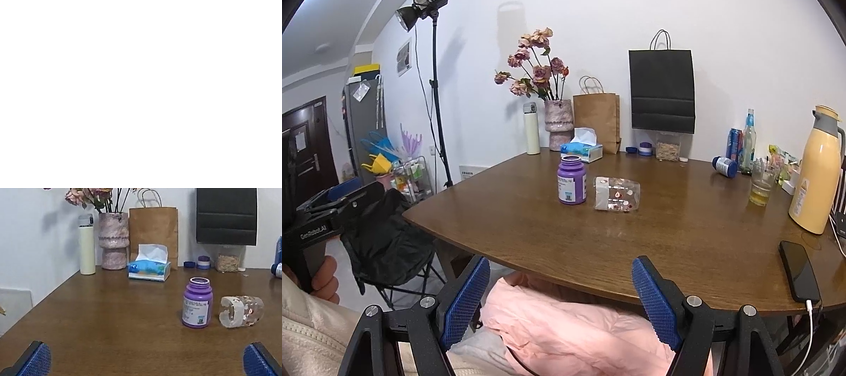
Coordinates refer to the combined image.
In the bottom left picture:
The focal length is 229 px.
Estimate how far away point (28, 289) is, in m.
1.14
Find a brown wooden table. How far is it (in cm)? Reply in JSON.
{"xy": [111, 337], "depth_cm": 43.9}
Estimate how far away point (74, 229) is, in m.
1.04
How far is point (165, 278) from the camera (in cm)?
81.8
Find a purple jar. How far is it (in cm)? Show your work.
Location: (197, 302)
Endpoints: (183, 301), (212, 304)
Apparent size = sqrt((212 - 183)**2 + (304 - 301)**2) = 29 px
Actual size ~ 6.2 cm
Distance from the camera = focal length * actual size / apparent size = 229 * 6.2 / 29 = 49.0 cm
